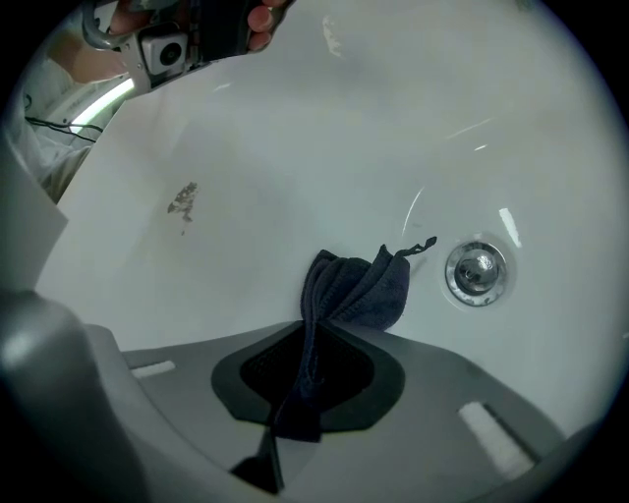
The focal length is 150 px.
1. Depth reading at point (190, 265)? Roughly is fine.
10 centimetres.
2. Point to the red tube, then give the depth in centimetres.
I can't find the red tube in this picture.
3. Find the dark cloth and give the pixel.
(360, 290)
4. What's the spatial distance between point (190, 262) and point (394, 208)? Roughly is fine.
20 centimetres.
